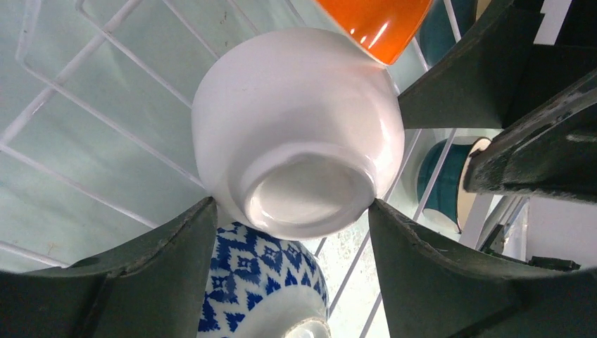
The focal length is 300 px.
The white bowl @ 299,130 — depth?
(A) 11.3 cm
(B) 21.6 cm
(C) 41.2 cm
A

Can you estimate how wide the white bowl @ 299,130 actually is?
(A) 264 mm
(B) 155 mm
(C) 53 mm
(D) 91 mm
D

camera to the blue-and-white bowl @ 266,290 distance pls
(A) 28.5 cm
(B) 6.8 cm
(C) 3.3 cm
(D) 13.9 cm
D

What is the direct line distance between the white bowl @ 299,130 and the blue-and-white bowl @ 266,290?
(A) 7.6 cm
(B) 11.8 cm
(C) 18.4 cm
A

